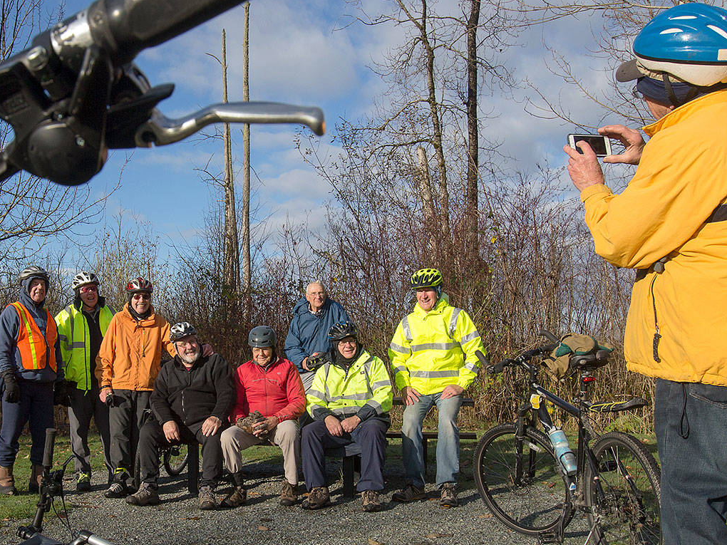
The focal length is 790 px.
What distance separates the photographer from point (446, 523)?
6.46 m

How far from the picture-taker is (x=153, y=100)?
3.13ft

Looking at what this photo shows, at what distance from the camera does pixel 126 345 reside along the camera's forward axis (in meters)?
7.88

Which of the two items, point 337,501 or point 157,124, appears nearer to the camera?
point 157,124

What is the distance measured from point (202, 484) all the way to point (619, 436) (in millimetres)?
4004

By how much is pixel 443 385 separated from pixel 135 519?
3.13 m

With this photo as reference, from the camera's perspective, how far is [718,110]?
2997 millimetres

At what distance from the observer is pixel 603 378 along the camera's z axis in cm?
1197

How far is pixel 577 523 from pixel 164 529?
3340mm

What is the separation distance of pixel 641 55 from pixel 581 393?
3137 mm

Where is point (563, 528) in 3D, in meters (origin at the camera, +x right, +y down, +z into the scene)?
(1.39, 1.83, 5.73)

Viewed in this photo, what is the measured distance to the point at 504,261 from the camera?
12.9m

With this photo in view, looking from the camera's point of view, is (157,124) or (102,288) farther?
(102,288)

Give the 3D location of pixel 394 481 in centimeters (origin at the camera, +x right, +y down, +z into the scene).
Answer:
(30, 211, 793)

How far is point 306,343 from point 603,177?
6.04 m

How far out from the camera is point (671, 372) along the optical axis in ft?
9.94

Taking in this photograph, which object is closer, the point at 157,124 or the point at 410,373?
the point at 157,124

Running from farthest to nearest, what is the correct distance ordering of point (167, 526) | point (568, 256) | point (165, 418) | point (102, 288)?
point (102, 288) → point (568, 256) → point (165, 418) → point (167, 526)

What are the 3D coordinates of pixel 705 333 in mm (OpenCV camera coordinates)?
(1156, 222, 2949)

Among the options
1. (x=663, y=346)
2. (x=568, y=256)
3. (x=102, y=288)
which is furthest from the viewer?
(x=102, y=288)

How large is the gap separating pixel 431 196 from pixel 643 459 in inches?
389

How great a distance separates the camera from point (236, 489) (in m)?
7.03

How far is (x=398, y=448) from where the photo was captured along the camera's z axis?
953 centimetres
